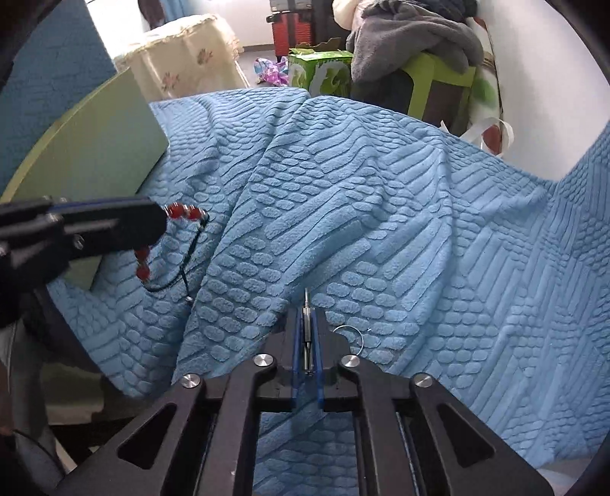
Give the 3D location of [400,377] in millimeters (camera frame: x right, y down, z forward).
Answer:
(33, 42, 67)

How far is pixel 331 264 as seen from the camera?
0.138 meters

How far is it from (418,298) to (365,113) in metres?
0.194

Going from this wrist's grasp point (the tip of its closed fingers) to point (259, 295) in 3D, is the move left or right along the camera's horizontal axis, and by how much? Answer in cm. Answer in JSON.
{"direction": "left", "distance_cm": 2.6}

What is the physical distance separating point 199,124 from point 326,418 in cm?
29.9

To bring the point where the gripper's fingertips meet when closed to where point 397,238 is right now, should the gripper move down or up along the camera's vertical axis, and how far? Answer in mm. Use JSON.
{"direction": "up", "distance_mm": 47}

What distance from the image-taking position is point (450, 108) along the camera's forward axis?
0.441m

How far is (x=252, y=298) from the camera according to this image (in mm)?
130

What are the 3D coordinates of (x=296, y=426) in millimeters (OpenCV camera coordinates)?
(-3, 90, 99)

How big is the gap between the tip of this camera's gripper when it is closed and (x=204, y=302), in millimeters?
61

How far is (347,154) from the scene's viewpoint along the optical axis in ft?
0.591

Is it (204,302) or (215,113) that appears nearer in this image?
(204,302)

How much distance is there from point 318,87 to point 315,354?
699 millimetres

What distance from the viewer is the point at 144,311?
0.128 meters

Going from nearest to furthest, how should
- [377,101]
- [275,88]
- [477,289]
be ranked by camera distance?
[477,289], [275,88], [377,101]

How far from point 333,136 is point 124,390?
0.264 meters

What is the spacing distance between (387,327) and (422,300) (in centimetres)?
2.7

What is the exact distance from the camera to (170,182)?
181 mm

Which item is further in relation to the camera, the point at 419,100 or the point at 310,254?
the point at 419,100

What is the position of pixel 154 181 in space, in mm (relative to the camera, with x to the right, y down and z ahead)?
(-142, -70, 185)

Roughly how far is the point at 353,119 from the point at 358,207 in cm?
10.6

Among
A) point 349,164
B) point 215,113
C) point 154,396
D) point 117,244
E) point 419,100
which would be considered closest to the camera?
point 117,244

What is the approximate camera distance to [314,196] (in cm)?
16.2

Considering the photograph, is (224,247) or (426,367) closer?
(426,367)

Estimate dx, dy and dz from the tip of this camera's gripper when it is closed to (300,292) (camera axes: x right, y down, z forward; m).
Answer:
(-0.002, -0.015, 0.002)

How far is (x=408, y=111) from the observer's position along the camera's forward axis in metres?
0.449

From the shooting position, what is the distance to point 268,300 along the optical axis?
0.129 meters
